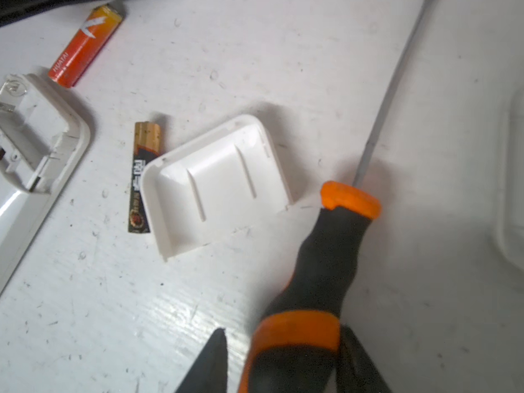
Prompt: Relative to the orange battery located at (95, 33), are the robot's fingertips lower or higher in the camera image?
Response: lower

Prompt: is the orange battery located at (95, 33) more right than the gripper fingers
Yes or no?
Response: no

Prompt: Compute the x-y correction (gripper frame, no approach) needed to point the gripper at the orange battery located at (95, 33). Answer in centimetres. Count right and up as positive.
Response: -8.4, 8.6

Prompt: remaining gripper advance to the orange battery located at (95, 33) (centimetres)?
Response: 8.5

